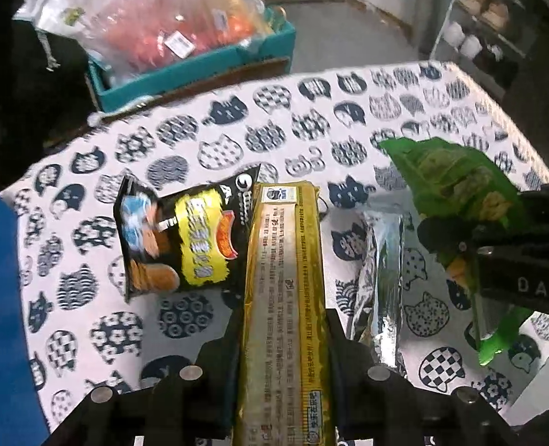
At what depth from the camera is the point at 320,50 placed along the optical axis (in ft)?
3.60

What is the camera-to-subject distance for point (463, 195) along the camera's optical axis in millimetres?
133

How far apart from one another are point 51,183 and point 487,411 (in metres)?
0.35

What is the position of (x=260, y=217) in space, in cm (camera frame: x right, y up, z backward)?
(-0.7, 0.3, -14.5)

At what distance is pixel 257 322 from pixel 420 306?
0.18m

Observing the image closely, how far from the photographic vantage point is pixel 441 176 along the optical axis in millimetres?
139

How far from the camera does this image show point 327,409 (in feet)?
0.25

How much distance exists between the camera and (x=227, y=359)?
3.37 inches

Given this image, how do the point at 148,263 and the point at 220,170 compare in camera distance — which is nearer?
the point at 148,263

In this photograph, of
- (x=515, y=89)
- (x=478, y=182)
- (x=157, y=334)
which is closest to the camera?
(x=478, y=182)

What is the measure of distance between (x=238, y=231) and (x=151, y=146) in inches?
6.30

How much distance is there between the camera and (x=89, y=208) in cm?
23.1

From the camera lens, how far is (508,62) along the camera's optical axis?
68.8 cm

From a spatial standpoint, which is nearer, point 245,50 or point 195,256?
point 195,256

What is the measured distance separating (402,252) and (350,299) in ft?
0.22

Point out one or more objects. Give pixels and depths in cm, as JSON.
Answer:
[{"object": "long gold snack pack", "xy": [284, 301], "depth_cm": 10.8}, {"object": "teal crate", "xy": [196, 71], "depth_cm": 41.0}, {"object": "silver packet", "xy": [382, 281], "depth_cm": 20.8}]

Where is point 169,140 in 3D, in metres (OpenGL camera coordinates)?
(-0.105, 0.083, -0.278)

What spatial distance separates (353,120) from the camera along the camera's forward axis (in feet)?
1.04
